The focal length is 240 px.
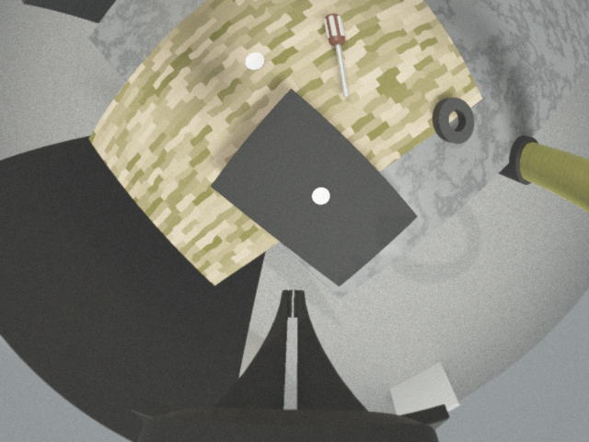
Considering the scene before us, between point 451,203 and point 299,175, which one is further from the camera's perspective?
point 451,203

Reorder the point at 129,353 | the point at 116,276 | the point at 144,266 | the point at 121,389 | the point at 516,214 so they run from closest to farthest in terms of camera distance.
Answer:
1. the point at 121,389
2. the point at 129,353
3. the point at 116,276
4. the point at 144,266
5. the point at 516,214

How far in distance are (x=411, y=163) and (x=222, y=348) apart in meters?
0.508

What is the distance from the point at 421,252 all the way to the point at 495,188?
660 millimetres

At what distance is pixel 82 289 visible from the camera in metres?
0.282

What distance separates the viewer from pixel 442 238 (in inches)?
50.76

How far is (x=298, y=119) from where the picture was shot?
0.242m

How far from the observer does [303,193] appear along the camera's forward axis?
27.6 centimetres

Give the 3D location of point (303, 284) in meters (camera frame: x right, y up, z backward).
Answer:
(0.053, -0.386, -1.424)

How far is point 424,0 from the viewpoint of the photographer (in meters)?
0.210

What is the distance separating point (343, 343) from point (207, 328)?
149.6cm

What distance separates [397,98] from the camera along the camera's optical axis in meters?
0.276

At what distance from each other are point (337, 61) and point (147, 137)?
28.8cm

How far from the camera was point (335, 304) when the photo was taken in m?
1.488

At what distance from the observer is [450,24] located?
0.726 ft

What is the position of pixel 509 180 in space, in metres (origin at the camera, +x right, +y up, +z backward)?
(1.401, 0.267, -1.121)

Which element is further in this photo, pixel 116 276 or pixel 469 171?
pixel 116 276

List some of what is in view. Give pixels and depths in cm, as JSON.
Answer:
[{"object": "coin", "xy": [320, 195], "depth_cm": 27.4}, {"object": "box", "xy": [290, 181], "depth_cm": 27.0}, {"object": "screwdriver", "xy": [337, 41], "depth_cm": 23.3}]
